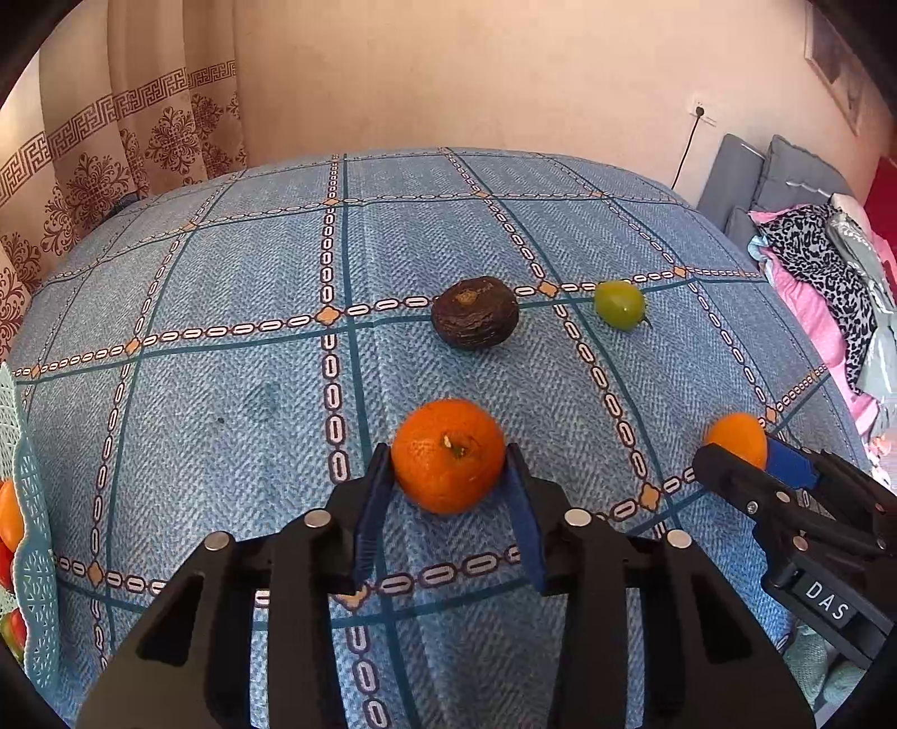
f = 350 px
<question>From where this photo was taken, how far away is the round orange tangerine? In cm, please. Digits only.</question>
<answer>10.1</answer>
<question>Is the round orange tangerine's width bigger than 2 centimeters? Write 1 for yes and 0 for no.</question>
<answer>1</answer>
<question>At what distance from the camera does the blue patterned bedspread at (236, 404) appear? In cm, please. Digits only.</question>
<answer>13.3</answer>
